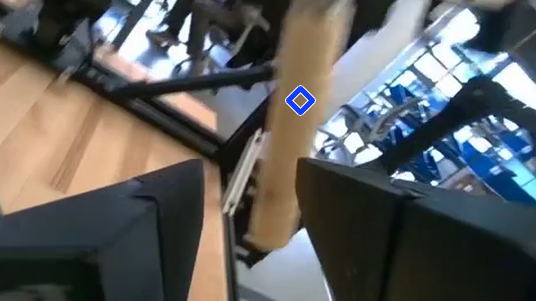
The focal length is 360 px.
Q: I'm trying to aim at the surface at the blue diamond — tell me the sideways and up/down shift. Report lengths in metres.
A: 0.014 metres right, 0.022 metres up
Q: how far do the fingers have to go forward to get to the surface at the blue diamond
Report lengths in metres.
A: About 0.007 metres
